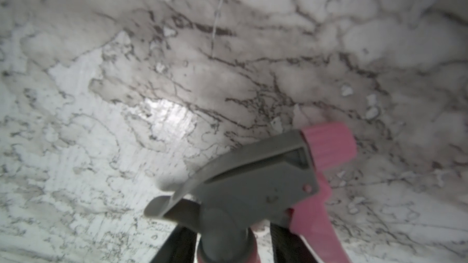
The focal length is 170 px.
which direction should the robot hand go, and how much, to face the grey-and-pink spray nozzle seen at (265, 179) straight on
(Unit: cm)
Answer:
Right by 1 cm, up by 4 cm
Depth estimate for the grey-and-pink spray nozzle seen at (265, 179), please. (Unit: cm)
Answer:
7 cm
